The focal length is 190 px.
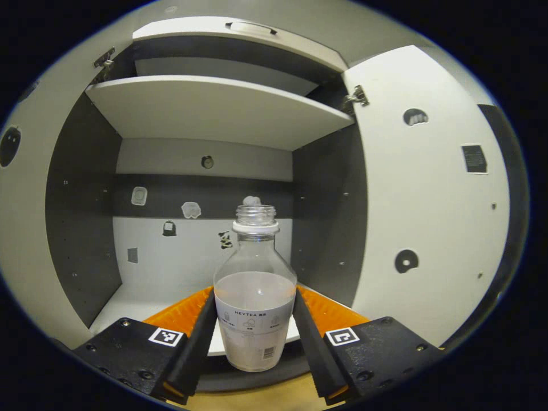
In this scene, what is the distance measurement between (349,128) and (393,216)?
0.709 ft

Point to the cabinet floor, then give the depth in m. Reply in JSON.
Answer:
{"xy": [158, 291], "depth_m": 0.339}

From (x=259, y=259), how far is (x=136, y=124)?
0.40 m

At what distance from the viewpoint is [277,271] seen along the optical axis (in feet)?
0.36

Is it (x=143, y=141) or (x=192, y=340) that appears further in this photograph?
(x=143, y=141)

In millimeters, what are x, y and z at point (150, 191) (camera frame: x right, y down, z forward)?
(-286, -39, 355)

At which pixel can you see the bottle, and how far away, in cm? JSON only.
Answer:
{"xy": [255, 297], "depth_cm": 9.7}

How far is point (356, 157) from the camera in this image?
1.026 feet

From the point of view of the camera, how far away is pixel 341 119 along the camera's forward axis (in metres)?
0.31

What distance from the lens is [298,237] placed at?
0.49m

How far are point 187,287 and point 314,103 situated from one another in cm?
55.1

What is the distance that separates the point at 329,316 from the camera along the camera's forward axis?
0.290 ft

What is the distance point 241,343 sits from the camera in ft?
0.32

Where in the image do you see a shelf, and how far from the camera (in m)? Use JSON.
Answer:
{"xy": [214, 108], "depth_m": 0.272}

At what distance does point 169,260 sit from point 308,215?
0.37 metres

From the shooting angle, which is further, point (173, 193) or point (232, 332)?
point (173, 193)

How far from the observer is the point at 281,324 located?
0.10m

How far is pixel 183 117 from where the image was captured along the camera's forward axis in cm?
28.6

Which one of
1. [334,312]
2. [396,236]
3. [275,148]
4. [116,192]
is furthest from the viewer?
[275,148]

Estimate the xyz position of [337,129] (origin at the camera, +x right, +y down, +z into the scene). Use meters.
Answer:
(0.144, -0.189, 0.357)
